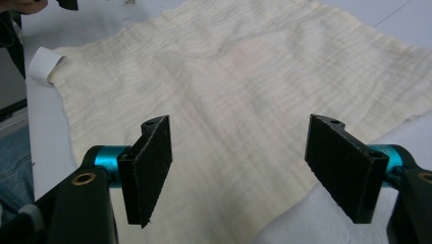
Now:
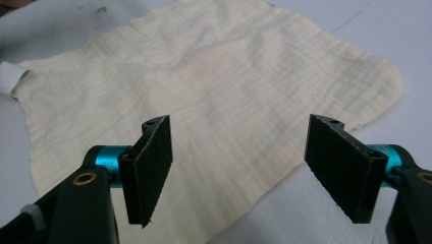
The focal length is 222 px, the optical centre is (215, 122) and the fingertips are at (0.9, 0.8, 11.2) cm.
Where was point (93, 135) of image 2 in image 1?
[133, 120]
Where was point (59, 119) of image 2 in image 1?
[97, 104]
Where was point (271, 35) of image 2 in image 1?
[311, 27]
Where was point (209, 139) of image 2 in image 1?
[256, 126]
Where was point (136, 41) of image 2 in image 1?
[169, 31]
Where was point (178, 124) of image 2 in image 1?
[224, 110]
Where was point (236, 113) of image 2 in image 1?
[282, 101]
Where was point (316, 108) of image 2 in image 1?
[365, 98]
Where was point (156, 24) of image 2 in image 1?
[189, 16]
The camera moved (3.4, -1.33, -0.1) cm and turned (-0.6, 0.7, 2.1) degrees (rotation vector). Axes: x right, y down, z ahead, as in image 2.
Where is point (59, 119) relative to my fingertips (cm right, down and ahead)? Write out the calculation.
Match in image 1: (97, 104)
Lens distortion: small
Corrected for the turn = (97, 104) rotated by (0.6, -0.7, -2.1) degrees = (93, 106)
Parallax in x = 93 - 59 = 34 px
Pixels from centre = 93 - 215 = -122 px
Depth = (focal length * move right - pixels from centre * move ahead) / parallax = (222 * 3.4 - (-122) * (-0.1)) / 34 = (754.8 - 12.2) / 34 = 742.6 / 34 = 21.8 cm
Right of the camera = (x - centre x) * depth / focal length = (59 - 215) * 21.8 / 222 = -15.3 cm
Down from the camera = (y - centre y) * depth / focal length = (119 - 122) * 21.8 / 222 = -0.3 cm
Offset = (right, down, depth) - fingertips = (-15.3, -0.3, 21.8) - (0.9, 0.8, 11.2) = (-16.2, -1.1, 10.6) cm
Is that point where the fingertips would close? no
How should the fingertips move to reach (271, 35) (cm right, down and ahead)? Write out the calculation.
Match in image 1: (311, 27)
Lens distortion: small
Corrected for the turn = (311, 27) rotated by (0.6, -0.7, -2.1) degrees = (305, 21)
Parallax in x = 305 - 271 = 34 px
Pixels from centre = 305 - 215 = 90 px
Depth = (focal length * move right - pixels from centre * move ahead) / parallax = (222 * 3.4 - 90 * (-0.1)) / 34 = (754.8 - (-9)) / 34 = 763.8 / 34 = 22.5 cm
Right of the camera: about 5.8 cm
Down from the camera: about -9.0 cm
Offset = (right, down, depth) - fingertips = (5.8, -9.0, 22.5) - (0.9, 0.8, 11.2) = (4.9, -9.8, 11.3) cm
Is that point where the fingertips would close? no
